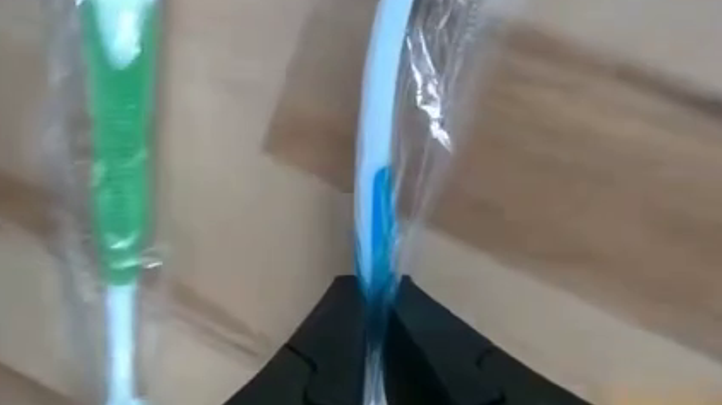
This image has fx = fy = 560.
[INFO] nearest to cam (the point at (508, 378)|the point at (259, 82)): point at (508, 378)
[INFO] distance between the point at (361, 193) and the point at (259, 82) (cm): 3.0
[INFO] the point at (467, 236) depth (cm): 11.1
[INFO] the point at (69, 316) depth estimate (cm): 13.7
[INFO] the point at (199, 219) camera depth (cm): 12.0
